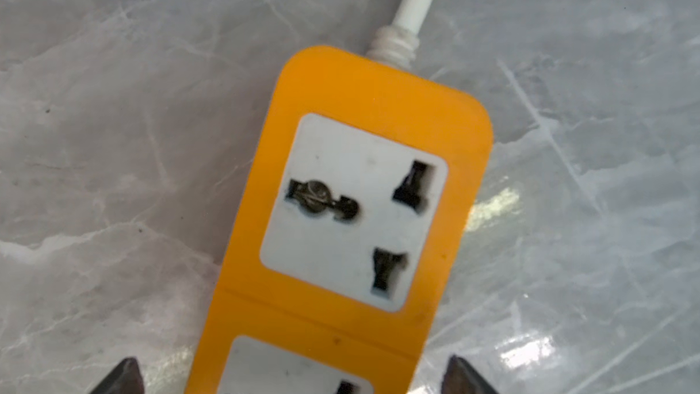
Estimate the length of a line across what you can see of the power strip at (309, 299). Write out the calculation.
Actual span ≈ 4.9 cm
Opposite edges: (220, 273), (427, 335)
Apparent span = √((427 - 220)² + (335 - 273)²) = 216 px
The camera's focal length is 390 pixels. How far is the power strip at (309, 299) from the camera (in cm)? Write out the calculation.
Depth = focal length × actual span / apparent span = 390 × 4.9 / 216 = 8.8 cm
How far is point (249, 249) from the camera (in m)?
0.09
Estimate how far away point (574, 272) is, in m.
0.11
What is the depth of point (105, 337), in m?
0.12
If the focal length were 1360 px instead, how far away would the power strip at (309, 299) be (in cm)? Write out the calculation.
Depth = focal length × actual span / apparent span = 1360 × 4.9 / 216 = 30.9 cm
